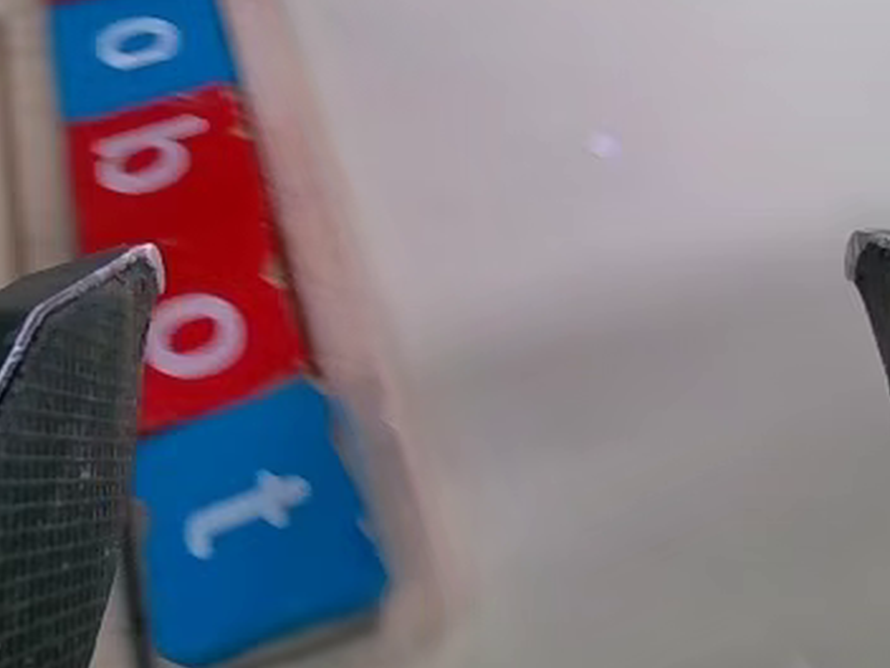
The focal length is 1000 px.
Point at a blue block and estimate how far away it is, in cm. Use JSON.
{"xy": [259, 547], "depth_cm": 12.9}
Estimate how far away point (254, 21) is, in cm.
18.7
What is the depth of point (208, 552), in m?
0.13
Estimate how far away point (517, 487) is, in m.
0.14
